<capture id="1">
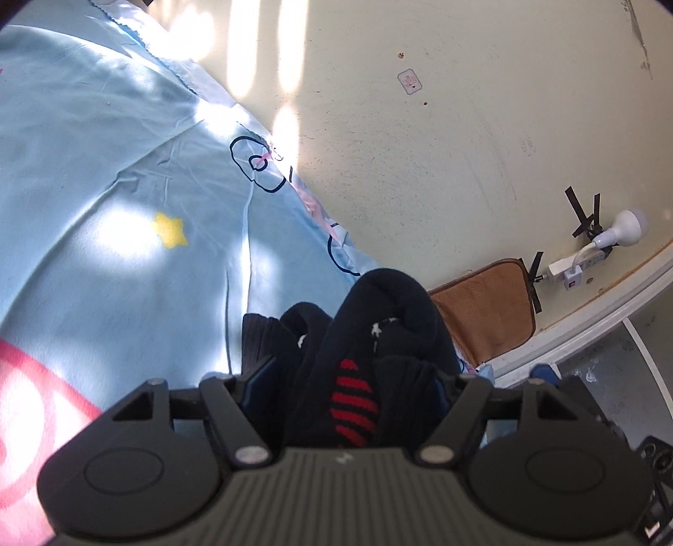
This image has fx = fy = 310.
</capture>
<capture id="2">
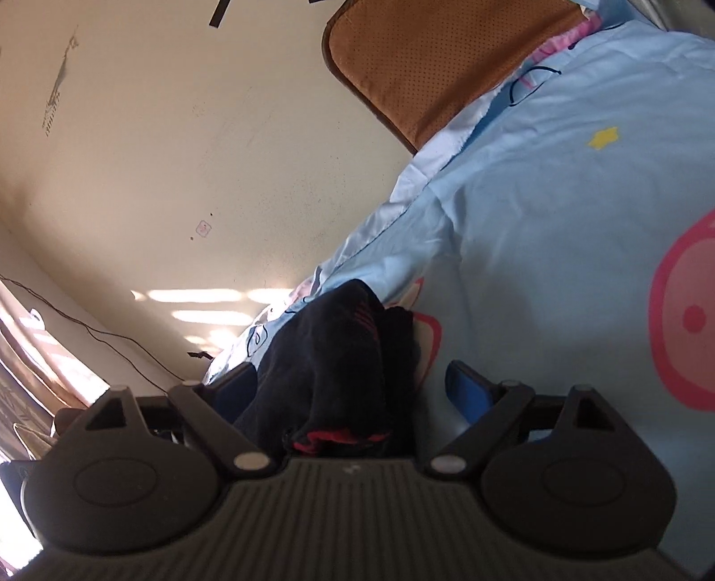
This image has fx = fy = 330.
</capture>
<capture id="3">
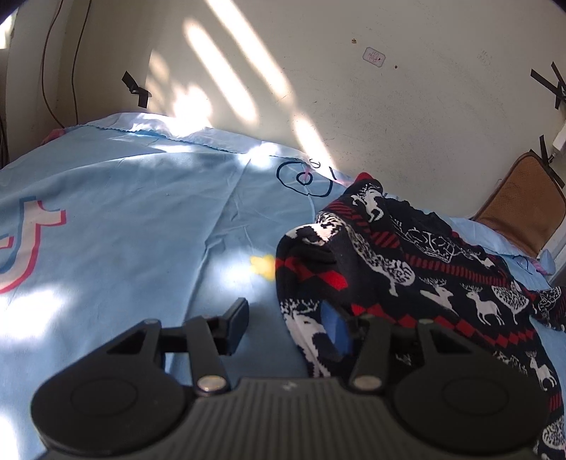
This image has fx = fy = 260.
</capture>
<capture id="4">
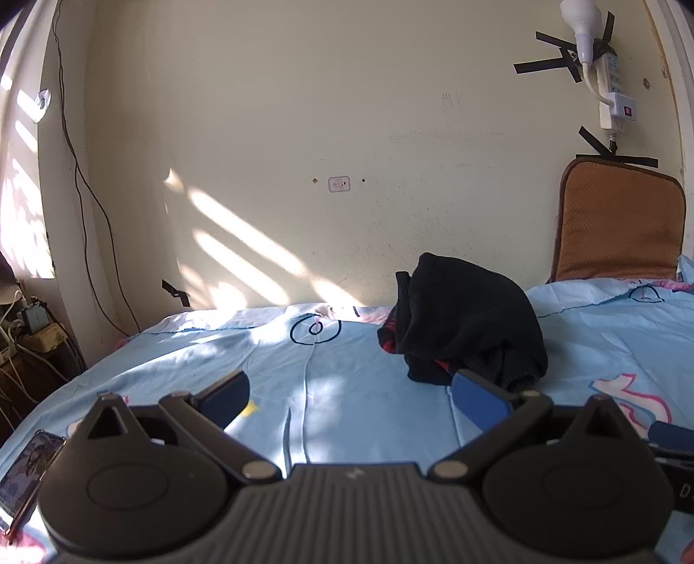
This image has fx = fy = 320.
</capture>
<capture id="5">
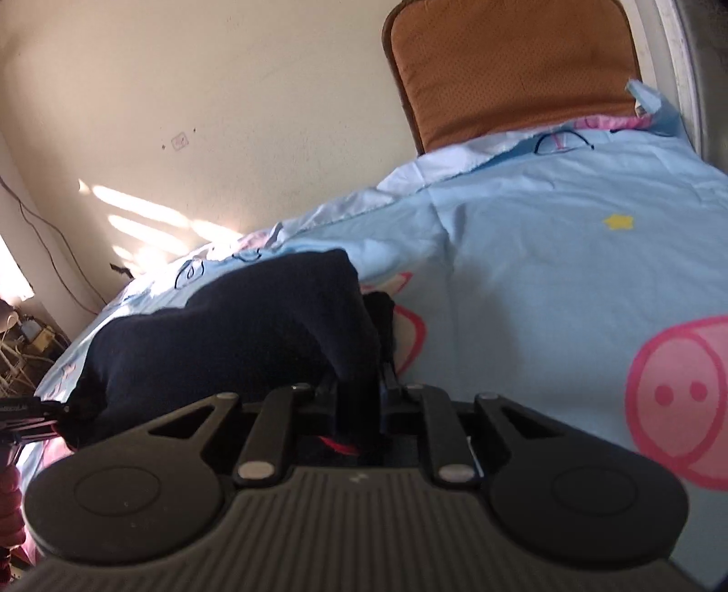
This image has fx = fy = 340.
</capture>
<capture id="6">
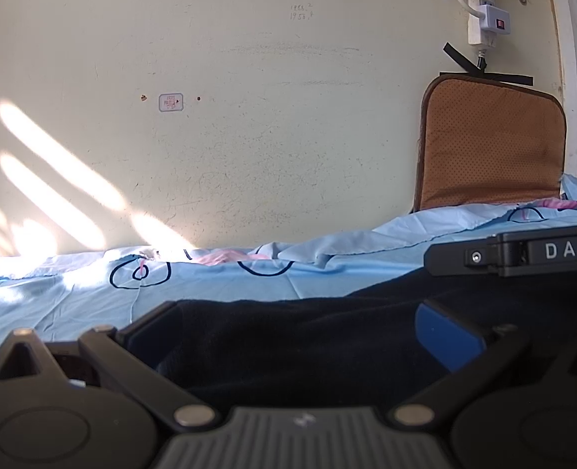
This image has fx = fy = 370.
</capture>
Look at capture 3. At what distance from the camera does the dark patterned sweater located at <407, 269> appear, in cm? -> Depth: 23.8 cm.
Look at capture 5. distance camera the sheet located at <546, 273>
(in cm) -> Somewhere near 23.3 cm.
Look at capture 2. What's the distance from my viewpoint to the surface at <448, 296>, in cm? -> I'd estimate 22.9 cm.
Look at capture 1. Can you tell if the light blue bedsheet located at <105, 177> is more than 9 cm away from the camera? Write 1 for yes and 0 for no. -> 1
